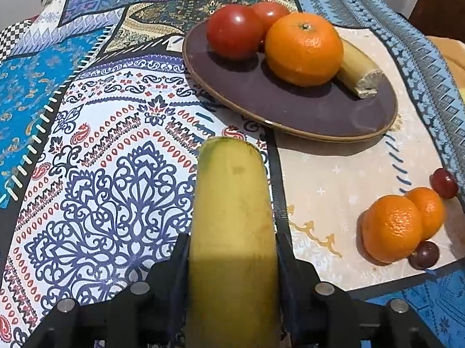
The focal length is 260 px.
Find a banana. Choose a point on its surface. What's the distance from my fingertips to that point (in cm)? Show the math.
Where the fingertips would meet: at (233, 242), depth ≈ 13.1 cm
Banana: at (232, 324), depth ≈ 7.7 cm
Ahead = object depth - fingertip depth = 7.7 - 13.1 = -5.4 cm
Right of the fingertips ≈ 0.0 cm
Down from the fingertips ≈ 1.6 cm
Straight-line distance = sqrt(ahead^2 + right^2 + down^2) = sqrt((-5.4)^2 + 0.0^2 + 1.6^2) = 5.6 cm
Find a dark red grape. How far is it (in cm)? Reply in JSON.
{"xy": [425, 257], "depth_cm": 12.1}
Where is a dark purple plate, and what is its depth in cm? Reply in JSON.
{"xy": [326, 111], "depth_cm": 18.1}
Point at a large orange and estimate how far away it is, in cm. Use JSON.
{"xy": [303, 44], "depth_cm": 16.1}
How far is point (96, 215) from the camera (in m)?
0.128
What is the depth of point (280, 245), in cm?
10.5
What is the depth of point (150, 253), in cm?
12.0
